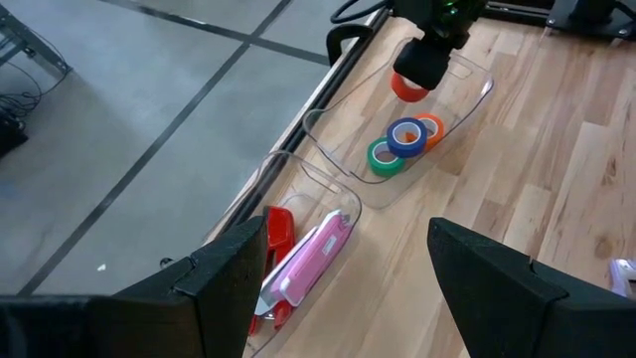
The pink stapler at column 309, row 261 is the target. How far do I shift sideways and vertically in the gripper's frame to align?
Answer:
It's 2.4 cm to the left and 16.8 cm down in the gripper's frame.
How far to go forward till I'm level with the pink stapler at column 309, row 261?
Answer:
About 23.7 cm, forward only.
